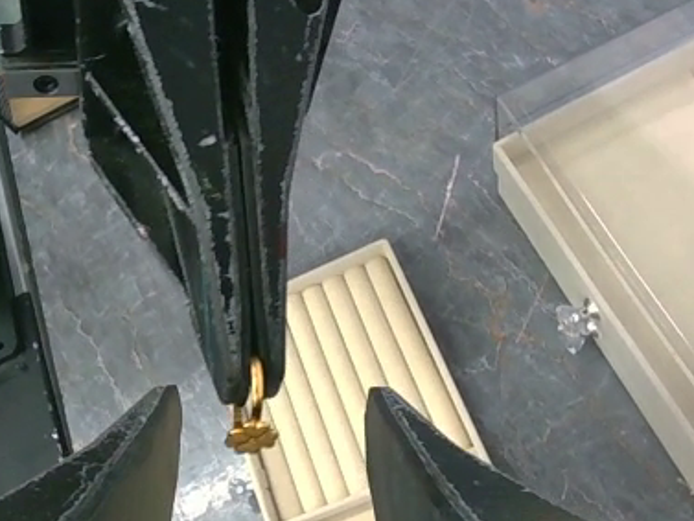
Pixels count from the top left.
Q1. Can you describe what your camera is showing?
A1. Black, worn gripper jaws hold a small gold-coloured piece with a flower shape above a cream tray with padded rows, with a pale box with a clear knob to the right on a grey marbled surface.

Q2. How far does the beige slotted tray at pixel <381, 345> sit from the flower ornament at pixel <251, 428>? (in cm)
A2. My estimate is 31.8 cm.

Q3. How far is the point at <21, 159> located from the point at <659, 337>? (in cm)
A3. Around 51.6 cm.

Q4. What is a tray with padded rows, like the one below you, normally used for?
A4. It is normally used for holding and displaying jewelry such as rings.

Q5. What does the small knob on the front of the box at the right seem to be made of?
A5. Clear glass or plastic

